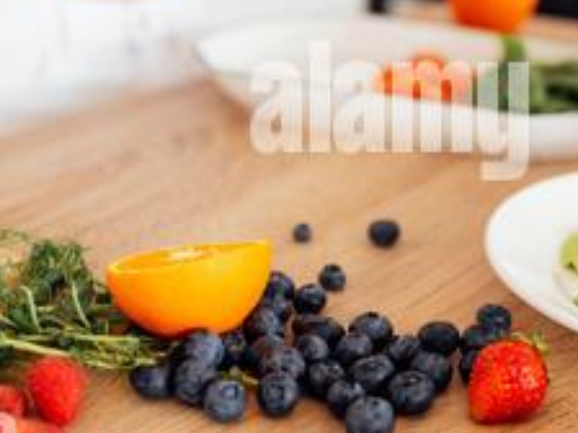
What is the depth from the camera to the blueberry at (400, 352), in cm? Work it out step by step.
Edge pixels: (384, 350), (420, 350)
Physical size across the view ≈ 2.2 cm
Apparent size = 420 − 384 = 36 px
Focal length ≈ 1200 px
Distance from the camera = focal length × physical size / apparent size = 1200 × 2.2 / 36 = 73.3 cm
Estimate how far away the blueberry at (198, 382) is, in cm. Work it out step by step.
Edge pixels: (203, 361), (179, 401)
Physical size across the view ≈ 2.8 cm
Apparent size = √((203 − 179)² + (401 − 361)²) = 47 px
Distance from the camera = focal length × physical size / apparent size = 1200 × 2.8 / 47 = 71.5 cm
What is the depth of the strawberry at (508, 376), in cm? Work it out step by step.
Edge pixels: (508, 337), (508, 423)
Physical size across the view ≈ 5.1 cm
Apparent size = 423 − 337 = 86 px
Distance from the camera = focal length × physical size / apparent size = 1200 × 5.1 / 86 = 71.2 cm
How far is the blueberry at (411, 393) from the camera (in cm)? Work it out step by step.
Edge pixels: (387, 393), (437, 393)
Physical size across the view ≈ 3.0 cm
Apparent size = 437 − 387 = 50 px
Distance from the camera = focal length × physical size / apparent size = 1200 × 3.0 / 50 = 72.0 cm
